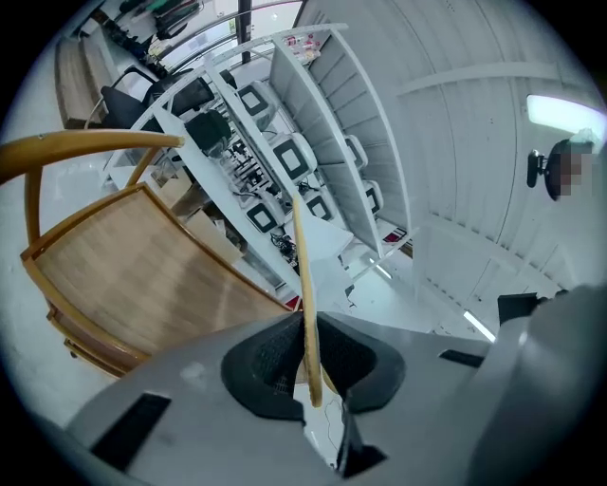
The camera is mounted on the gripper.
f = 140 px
What is the depth value of the spot at pixel (387, 252)? No need to be exact.
=> 4 feet.
How far into the scene is the spot at pixel (439, 258), counting from the camera? No need to be exact.
=> 8 feet.
Depth to the spot at pixel (258, 217), please. No need to be exact.
=> 3 feet.
As seen in the photo, which lies farther from the camera: the spot at pixel (281, 249) or the spot at pixel (358, 314)?
=> The spot at pixel (358, 314).
how far the spot at pixel (439, 258) from the spot at pixel (387, 252)
No need to be exact.
=> 7 feet.
Ranking the spot at pixel (426, 257) and the spot at pixel (318, 120) by distance from the camera, which comes out farther?
=> The spot at pixel (426, 257).
